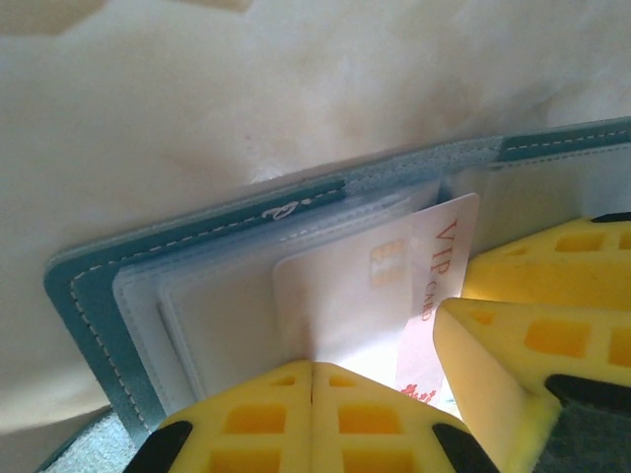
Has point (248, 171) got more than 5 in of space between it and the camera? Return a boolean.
false
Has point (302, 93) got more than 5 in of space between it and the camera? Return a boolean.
false
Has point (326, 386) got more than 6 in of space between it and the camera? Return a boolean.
false
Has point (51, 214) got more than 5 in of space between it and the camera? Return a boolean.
false
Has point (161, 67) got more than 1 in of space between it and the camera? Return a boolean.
true
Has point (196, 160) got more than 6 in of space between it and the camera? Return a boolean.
false
